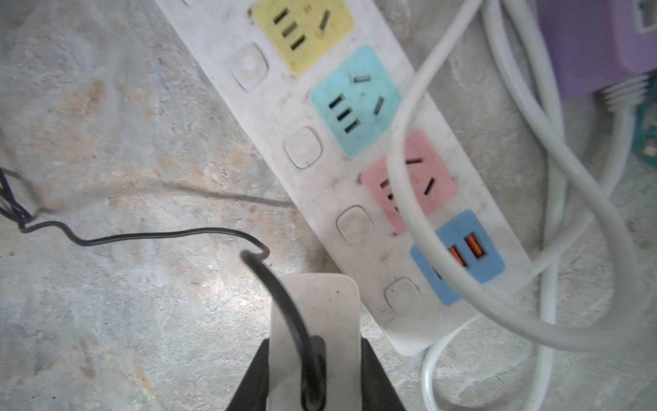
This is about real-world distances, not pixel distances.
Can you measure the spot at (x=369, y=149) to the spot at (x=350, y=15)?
5.9 cm

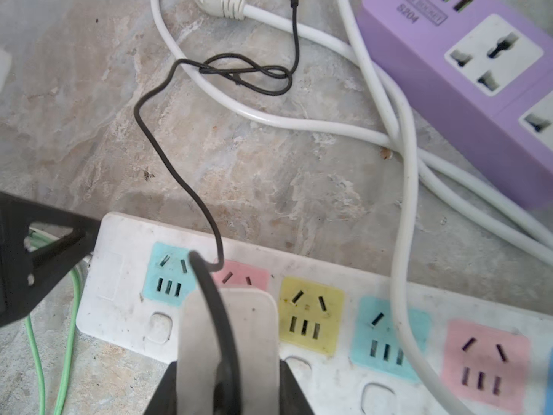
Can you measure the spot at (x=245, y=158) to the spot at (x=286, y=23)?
10.0 cm

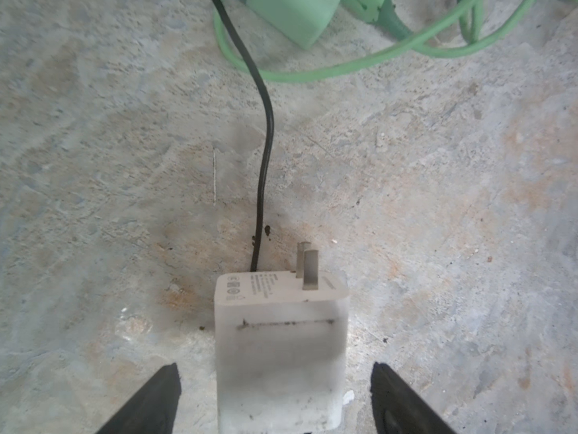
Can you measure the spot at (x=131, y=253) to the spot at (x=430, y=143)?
16.0 cm

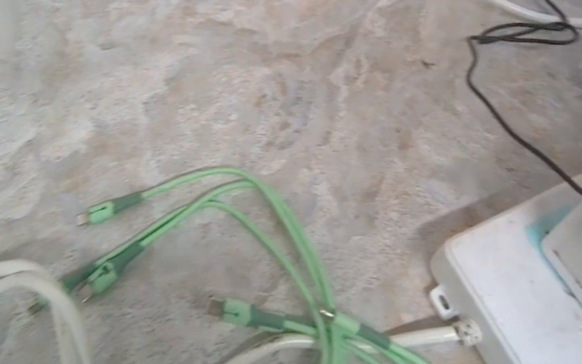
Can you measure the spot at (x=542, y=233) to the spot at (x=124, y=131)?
25.2 cm

